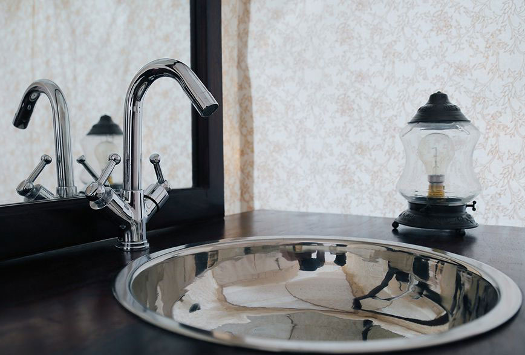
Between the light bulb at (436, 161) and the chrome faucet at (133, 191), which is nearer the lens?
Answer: chrome faucet
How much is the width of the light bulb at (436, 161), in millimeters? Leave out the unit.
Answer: 54
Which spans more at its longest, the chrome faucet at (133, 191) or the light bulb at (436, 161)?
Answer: chrome faucet
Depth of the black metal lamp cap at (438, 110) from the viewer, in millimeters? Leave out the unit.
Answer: 1050
